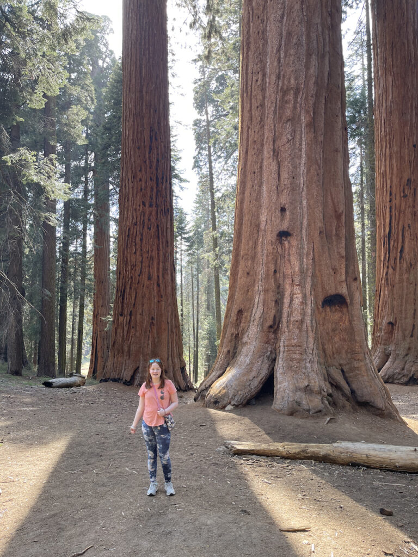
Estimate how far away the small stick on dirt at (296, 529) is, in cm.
271.1
